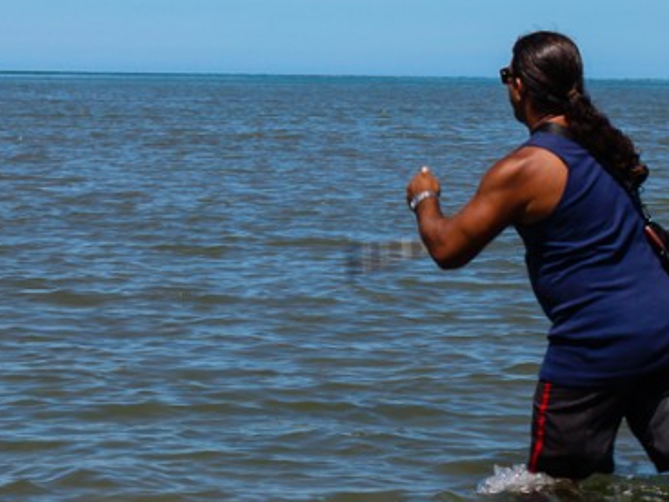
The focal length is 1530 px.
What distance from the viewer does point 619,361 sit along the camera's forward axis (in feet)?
18.0

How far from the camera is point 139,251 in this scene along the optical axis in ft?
46.5

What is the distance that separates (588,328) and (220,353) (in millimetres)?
4278

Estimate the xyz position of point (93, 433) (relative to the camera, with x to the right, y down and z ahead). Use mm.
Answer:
(-1172, 889, 7435)

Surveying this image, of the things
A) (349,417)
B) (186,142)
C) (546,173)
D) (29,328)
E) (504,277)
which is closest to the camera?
(546,173)

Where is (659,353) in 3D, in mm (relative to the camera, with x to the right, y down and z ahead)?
(1137, 358, 5454)

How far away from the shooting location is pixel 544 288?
5.60 meters

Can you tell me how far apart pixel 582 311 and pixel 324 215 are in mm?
12743

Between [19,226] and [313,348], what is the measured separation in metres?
7.24

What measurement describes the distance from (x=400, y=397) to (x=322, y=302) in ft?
10.3

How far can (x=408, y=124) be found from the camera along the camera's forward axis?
5455cm

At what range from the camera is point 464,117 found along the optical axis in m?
65.8

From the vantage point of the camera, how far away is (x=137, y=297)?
1154cm

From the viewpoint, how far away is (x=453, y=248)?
5.35 meters

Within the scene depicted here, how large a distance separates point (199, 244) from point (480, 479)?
8239 mm

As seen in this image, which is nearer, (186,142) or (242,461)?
(242,461)

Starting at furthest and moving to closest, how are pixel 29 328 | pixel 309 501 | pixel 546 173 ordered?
pixel 29 328, pixel 309 501, pixel 546 173

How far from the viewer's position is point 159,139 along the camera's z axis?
126 feet

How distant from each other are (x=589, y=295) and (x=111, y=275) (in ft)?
25.0

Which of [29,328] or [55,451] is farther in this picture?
[29,328]

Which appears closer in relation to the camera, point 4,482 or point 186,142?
point 4,482

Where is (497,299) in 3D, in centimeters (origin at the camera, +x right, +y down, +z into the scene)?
(124, 37, 1180)

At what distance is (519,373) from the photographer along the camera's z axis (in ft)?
29.6
